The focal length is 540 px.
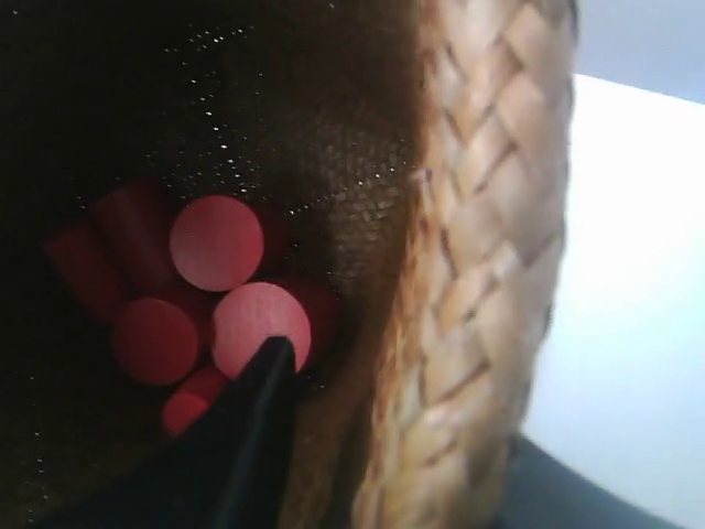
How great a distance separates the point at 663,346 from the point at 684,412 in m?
0.050

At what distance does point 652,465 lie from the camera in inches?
15.15

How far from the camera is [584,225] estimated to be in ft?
1.549

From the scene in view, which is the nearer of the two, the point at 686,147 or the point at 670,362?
the point at 670,362

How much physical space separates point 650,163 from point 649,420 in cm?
23.5

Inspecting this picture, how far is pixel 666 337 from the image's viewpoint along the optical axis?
428 millimetres

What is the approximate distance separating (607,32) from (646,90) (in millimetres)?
70

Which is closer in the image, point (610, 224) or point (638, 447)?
point (638, 447)

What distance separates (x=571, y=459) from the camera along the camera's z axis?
0.386 m

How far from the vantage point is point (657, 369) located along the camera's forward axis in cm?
41.6

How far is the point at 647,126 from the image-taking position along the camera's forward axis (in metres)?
0.524

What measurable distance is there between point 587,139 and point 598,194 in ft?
0.202

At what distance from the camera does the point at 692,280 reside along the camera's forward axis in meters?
0.450

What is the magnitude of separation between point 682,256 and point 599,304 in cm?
9.0

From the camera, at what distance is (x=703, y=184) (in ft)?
1.621

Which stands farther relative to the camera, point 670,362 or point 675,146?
point 675,146

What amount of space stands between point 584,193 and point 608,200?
2.1cm

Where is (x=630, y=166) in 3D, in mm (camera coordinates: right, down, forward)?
(255, -69, 501)

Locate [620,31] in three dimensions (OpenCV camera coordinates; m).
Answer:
(0.266, -0.208, 0.542)

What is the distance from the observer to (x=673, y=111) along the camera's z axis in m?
0.533

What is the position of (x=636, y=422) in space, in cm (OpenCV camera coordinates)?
(20.6, 13.1, 39.8)
